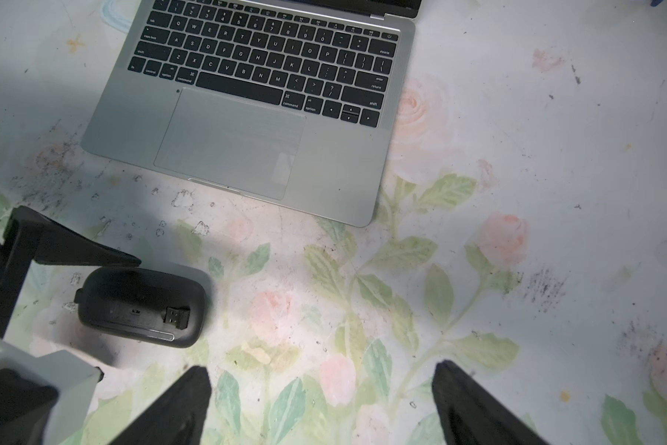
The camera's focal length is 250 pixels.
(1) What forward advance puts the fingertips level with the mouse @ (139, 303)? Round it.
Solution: The mouse @ (139, 303) is 0.10 meters ahead.
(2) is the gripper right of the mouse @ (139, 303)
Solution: yes
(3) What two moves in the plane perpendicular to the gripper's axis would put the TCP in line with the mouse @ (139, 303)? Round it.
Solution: Move the gripper 0.15 meters to the left and 0.06 meters down.
